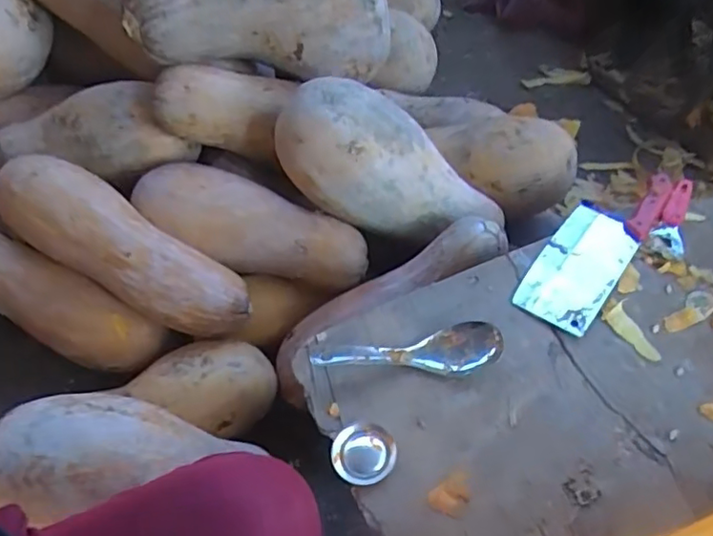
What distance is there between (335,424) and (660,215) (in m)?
0.50

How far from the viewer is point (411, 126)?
884 mm

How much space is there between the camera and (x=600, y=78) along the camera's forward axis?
1561 millimetres

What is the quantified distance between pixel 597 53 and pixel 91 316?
1574 mm

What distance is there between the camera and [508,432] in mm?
592

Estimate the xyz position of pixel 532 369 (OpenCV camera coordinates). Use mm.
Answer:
(188, 108, 637)

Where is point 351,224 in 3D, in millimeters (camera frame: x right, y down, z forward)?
(-5, -59, 855)

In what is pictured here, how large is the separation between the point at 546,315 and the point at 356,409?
0.24 m

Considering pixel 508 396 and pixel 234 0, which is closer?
pixel 508 396

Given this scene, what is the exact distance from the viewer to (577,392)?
626 millimetres

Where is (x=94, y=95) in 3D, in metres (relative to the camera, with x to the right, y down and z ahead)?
(-0.427, -0.279, 1.054)

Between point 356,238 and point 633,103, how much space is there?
3.250ft

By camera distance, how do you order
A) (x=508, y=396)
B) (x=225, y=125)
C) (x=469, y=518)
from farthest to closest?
1. (x=225, y=125)
2. (x=508, y=396)
3. (x=469, y=518)

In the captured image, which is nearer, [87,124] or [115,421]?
[115,421]

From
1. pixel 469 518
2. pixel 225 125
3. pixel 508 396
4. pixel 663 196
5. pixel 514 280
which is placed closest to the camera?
pixel 469 518

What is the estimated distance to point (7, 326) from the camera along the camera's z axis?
38.26 inches

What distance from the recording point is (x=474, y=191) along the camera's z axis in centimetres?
91.4

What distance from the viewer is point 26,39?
1.13 m

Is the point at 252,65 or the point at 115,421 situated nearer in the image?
the point at 115,421

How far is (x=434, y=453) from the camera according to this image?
0.58m

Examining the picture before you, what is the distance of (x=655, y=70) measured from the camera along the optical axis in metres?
1.49

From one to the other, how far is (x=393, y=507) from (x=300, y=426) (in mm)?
273

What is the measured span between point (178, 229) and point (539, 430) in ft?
1.84
